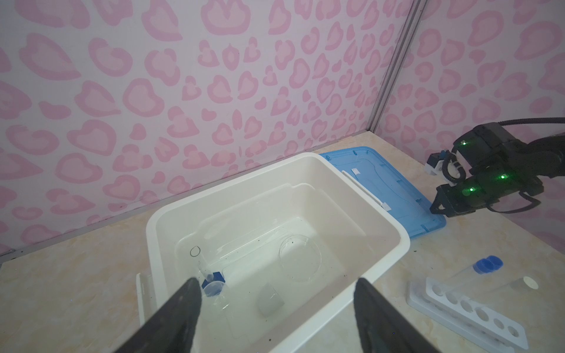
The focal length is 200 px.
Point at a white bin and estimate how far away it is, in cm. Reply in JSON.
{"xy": [295, 197], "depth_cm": 45.8}
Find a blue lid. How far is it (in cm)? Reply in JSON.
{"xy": [377, 175], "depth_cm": 62.5}
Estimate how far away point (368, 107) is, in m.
0.799
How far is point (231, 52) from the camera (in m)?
0.439
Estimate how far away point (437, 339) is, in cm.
34.3
